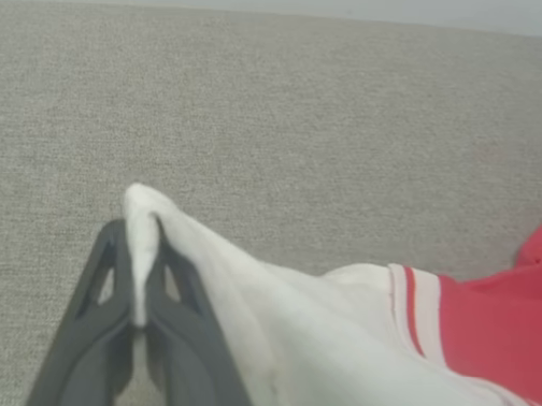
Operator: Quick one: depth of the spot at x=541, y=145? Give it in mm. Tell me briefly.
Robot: It's roughly 332 mm from the lens.
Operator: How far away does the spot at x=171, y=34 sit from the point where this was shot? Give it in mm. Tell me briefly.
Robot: Its depth is about 370 mm.
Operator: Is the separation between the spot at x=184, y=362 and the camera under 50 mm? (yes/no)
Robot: no
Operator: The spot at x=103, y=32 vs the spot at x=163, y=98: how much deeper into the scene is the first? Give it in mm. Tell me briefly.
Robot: The spot at x=103, y=32 is farther by 64 mm.
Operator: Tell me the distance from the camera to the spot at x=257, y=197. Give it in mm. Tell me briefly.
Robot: Approximately 244 mm.
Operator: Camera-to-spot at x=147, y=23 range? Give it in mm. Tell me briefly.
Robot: That's 382 mm.
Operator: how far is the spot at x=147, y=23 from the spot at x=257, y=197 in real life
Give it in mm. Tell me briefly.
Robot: Straight line: 209 mm.
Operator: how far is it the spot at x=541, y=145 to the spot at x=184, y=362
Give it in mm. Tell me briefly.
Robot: ~314 mm
